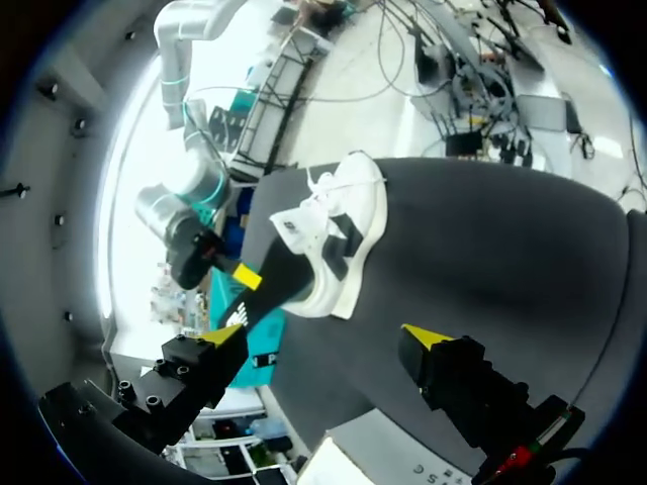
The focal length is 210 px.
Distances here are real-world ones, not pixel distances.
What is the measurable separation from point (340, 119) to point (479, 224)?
6.810 feet

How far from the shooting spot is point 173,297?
2745 mm

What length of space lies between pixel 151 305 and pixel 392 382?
3.803 metres

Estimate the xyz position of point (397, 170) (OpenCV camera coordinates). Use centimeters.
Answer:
(11.9, -12.6, 31.6)

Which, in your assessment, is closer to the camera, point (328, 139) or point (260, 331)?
point (260, 331)

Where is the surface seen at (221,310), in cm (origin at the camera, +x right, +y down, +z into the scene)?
(-45.5, 28.0, 84.5)

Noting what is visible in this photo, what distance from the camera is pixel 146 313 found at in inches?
99.07

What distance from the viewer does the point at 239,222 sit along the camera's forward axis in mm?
2774

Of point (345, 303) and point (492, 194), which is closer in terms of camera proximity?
point (492, 194)

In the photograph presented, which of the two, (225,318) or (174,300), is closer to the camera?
(225,318)

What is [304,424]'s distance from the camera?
408mm

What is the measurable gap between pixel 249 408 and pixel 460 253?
331.8cm

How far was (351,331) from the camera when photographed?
0.350 meters

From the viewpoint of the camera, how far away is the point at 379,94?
144.2 centimetres

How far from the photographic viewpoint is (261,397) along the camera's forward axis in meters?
2.548

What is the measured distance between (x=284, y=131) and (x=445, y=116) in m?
2.884

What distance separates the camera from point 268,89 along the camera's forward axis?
2628mm

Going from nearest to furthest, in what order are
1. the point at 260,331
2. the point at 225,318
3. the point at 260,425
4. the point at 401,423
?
the point at 401,423 → the point at 225,318 → the point at 260,331 → the point at 260,425

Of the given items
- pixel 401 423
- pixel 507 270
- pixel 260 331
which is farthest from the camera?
pixel 260 331

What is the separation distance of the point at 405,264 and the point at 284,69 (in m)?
3.924

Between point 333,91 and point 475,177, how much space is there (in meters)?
2.596

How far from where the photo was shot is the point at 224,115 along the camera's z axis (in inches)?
85.49

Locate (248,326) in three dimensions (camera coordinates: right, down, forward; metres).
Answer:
(-0.116, 0.120, 0.295)
